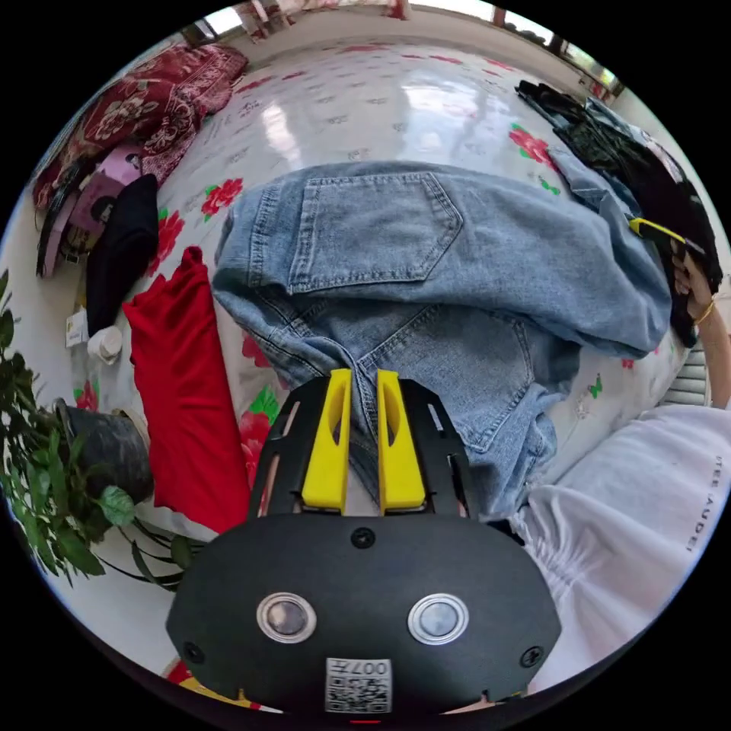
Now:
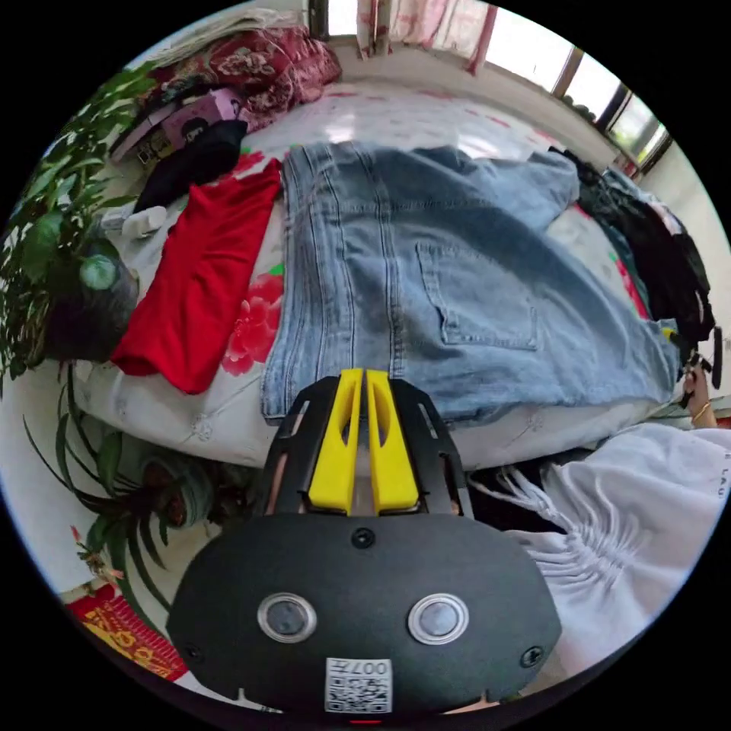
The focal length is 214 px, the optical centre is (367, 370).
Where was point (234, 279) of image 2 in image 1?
[221, 431]
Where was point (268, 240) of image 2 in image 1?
[230, 367]
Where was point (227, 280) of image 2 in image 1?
[215, 434]
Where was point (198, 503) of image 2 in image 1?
hidden
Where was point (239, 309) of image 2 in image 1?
[242, 454]
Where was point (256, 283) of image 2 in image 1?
[244, 424]
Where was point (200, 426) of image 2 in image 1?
hidden
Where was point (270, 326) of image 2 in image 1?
hidden
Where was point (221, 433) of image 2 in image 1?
hidden
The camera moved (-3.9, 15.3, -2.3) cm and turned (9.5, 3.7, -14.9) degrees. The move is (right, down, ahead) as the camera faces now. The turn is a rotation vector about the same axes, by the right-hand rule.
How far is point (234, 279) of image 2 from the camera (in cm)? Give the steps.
In image 1: (221, 431)
Lens distortion: too large to triangulate
Depth by eye ≈ 19.7 cm
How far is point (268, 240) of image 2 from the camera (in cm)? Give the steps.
In image 1: (230, 367)
Lens distortion: too large to triangulate
Depth by eye ≈ 22.3 cm
